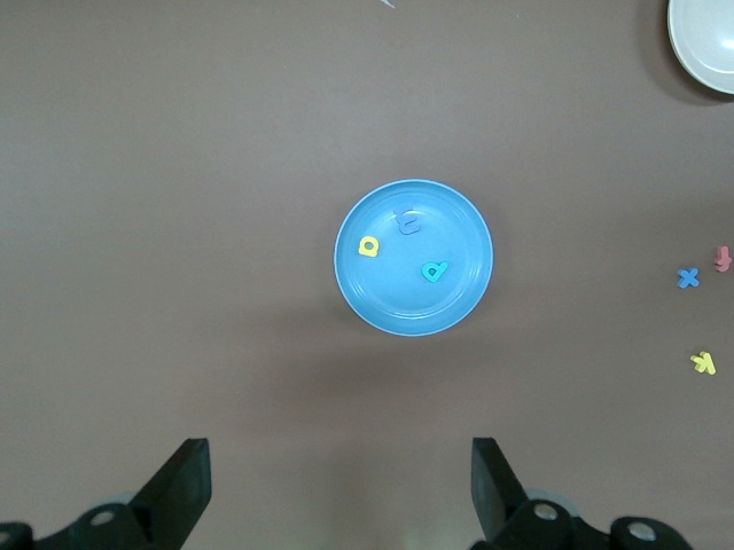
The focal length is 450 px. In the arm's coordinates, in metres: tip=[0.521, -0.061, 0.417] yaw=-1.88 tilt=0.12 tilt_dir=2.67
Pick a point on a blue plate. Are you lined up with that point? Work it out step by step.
Blue plate: at (460, 300)
Spot straight below the gripper: (368, 260)
Offset right in the picture ≈ 0.116 m
Offset up in the picture ≈ -0.052 m
Picture right, in the arm's axes = (cos(yaw), sin(yaw)) = (cos(-1.88), sin(-1.88)) = (-0.304, -0.953)
Picture up, in the arm's axes = (-sin(yaw), cos(yaw)) = (0.953, -0.304)
Move = offset right × picture right + offset up × picture up = 0.116 × (-0.304, -0.953) + (-0.052) × (0.953, -0.304) = (-0.085, -0.095) m
Goal = tip + move = (0.521, -0.061) + (-0.085, -0.095) = (0.436, -0.156) m
Length of the move = √((-0.085)² + (-0.095)²) = 0.127 m
Lined up (within 0.02 m)? 0.127 ≥ 0.02, so no
